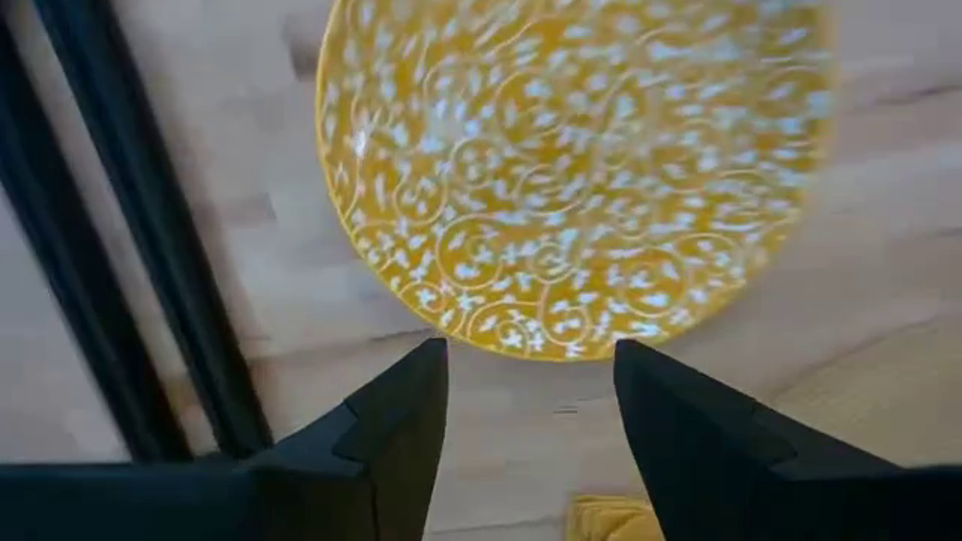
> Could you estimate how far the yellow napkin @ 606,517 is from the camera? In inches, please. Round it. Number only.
11
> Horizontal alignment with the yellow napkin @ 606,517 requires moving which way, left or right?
right
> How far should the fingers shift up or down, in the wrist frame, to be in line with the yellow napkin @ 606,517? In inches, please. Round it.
7 down
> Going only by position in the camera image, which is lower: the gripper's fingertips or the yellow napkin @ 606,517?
the yellow napkin @ 606,517
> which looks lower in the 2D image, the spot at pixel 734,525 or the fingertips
the spot at pixel 734,525
